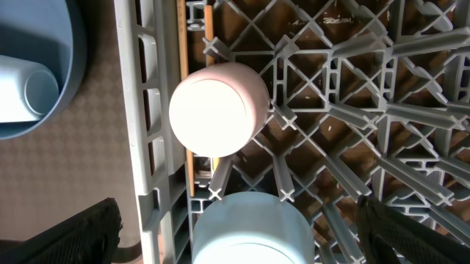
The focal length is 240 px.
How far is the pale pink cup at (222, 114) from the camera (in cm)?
15.0
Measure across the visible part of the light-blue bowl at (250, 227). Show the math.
Actual span ≈ 10.4 cm
Edges: (194, 227), (308, 227)
Span in pixels = 308 - 194 = 114 px
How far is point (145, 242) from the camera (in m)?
0.184
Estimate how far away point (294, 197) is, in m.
0.262
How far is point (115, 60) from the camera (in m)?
0.257
